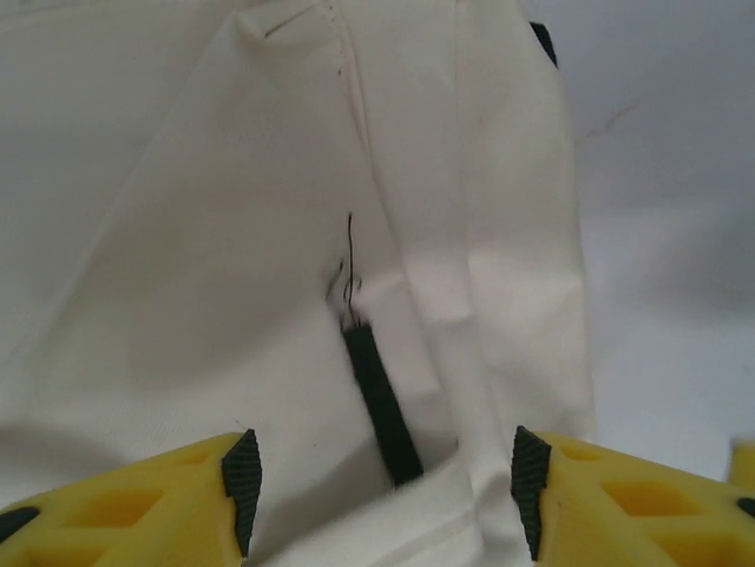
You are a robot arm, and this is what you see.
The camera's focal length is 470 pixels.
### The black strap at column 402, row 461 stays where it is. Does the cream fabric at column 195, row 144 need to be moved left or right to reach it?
Right.

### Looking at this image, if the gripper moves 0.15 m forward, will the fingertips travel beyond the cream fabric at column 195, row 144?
Yes.

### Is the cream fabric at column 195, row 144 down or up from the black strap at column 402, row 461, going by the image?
Up.

